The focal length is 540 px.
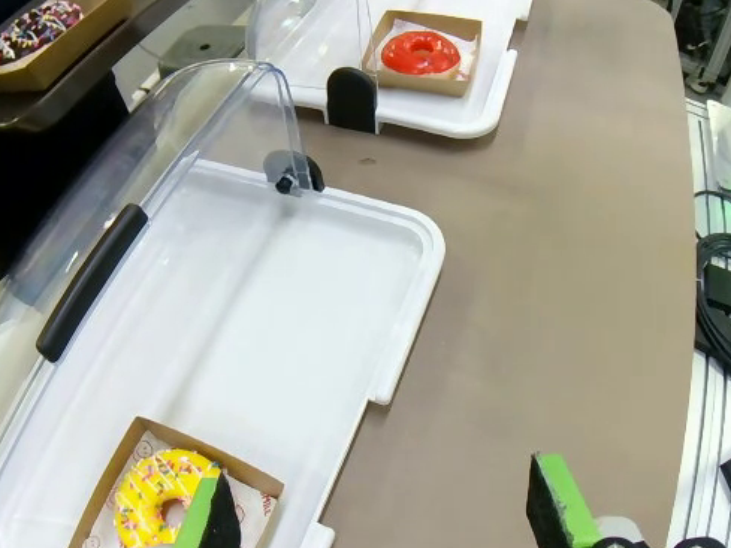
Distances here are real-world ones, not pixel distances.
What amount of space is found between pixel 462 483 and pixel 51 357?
0.961 ft

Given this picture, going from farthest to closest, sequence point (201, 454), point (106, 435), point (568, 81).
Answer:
point (568, 81)
point (106, 435)
point (201, 454)

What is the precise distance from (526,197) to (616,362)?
189mm

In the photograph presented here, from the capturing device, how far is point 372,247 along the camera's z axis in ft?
1.600

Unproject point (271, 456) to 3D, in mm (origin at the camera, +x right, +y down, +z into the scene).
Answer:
(-71, 137, 388)

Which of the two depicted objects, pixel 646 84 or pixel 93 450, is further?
pixel 646 84

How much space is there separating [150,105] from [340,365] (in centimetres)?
24.9

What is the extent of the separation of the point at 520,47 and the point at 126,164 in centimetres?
56.5

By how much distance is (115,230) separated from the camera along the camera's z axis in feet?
0.855

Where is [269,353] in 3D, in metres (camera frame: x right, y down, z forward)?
(-0.078, 0.064, 0.435)

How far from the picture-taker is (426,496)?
1.223ft

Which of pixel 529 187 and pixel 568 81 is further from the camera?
pixel 568 81

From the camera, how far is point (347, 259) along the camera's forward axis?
1.583 ft

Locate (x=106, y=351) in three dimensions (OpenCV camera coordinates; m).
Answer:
(-0.232, 0.067, 0.445)

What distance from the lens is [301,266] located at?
48.0 centimetres

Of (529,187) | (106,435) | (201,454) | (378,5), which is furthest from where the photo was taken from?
(378,5)

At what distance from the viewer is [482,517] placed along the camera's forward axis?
362 millimetres

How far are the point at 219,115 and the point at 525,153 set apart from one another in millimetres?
351

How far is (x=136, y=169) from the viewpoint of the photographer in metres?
0.308

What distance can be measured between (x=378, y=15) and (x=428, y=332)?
493mm

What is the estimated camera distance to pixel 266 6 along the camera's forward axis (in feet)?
1.728

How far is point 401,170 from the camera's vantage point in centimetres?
54.8

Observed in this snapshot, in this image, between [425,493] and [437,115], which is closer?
[425,493]
